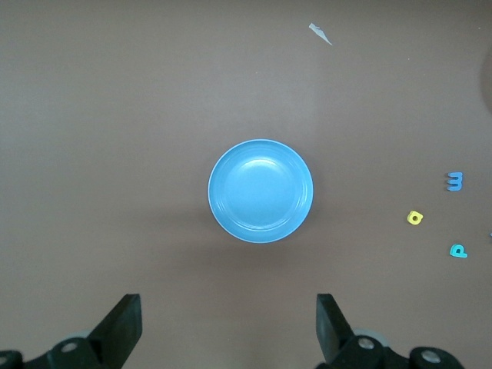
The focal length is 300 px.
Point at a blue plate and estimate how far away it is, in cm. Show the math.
Location: (260, 184)
Edges: (208, 191), (312, 191)
Apparent size = 312 − 208 = 104 px
Physical size ≈ 19.4 cm
Depth = focal length × physical size / apparent size = 300 × 19.4 / 104 = 56.0 cm
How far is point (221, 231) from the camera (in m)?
0.591
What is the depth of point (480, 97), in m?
0.564
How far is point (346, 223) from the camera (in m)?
0.592
